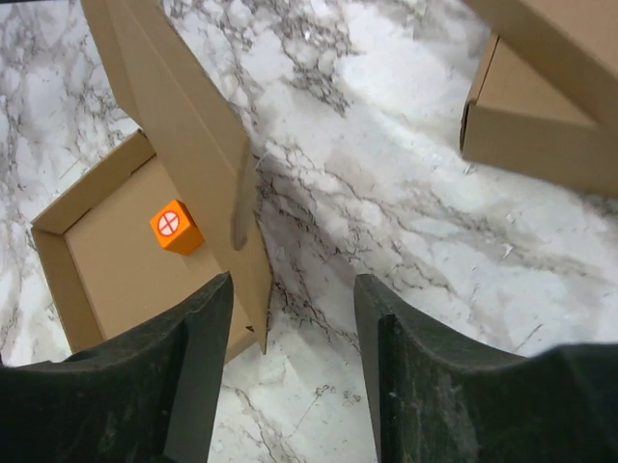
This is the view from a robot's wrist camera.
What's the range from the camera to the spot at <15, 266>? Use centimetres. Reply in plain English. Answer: The spot at <15, 266> has a depth from the camera of 37.0 centimeters.
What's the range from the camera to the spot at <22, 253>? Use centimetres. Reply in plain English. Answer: The spot at <22, 253> has a depth from the camera of 37.1 centimeters.
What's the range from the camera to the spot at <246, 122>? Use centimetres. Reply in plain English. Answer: The spot at <246, 122> has a depth from the camera of 32.4 centimeters.
